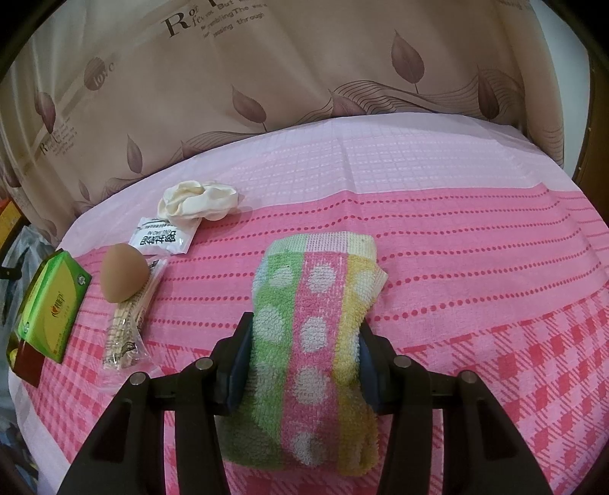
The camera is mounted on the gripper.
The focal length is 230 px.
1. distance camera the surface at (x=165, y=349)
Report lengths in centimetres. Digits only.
12.5
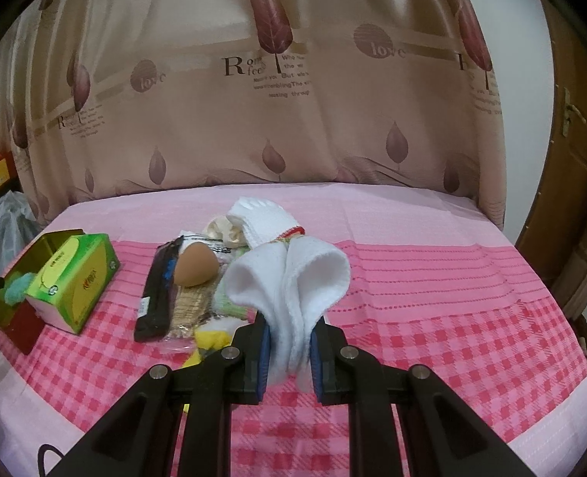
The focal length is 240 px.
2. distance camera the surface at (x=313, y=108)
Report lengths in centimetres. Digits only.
37.4
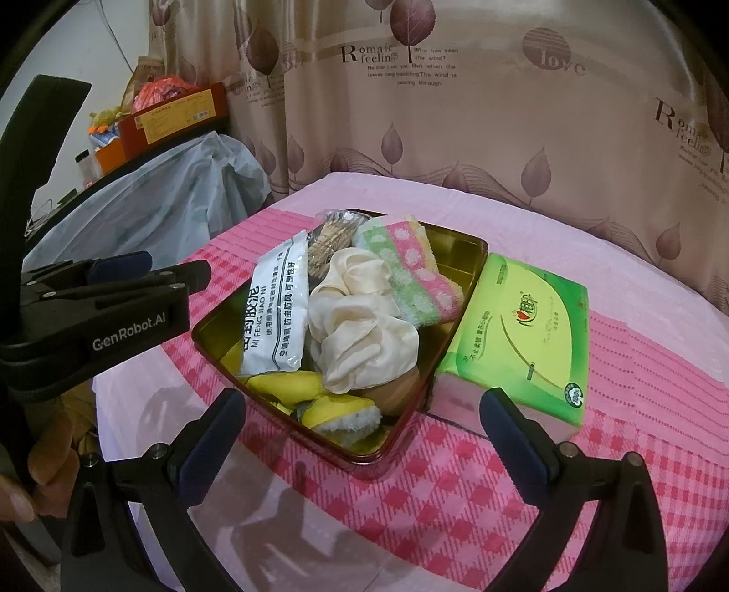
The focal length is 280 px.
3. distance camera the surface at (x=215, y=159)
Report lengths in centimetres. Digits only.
66.2
